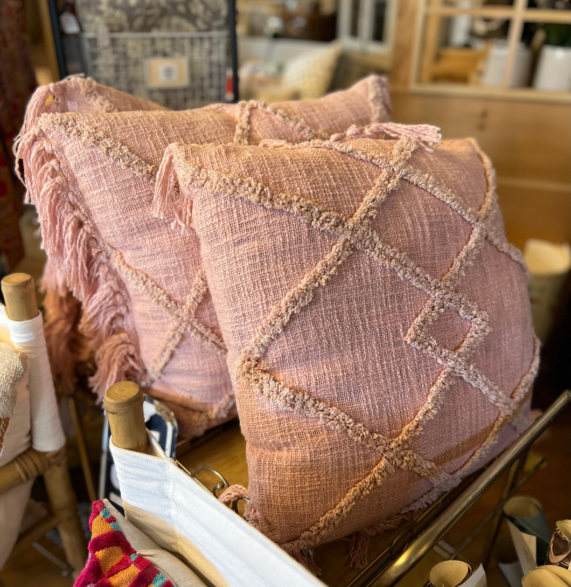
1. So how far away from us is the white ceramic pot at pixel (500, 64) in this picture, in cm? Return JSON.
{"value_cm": 240.6}
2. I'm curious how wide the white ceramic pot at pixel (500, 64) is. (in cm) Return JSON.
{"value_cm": 14.0}
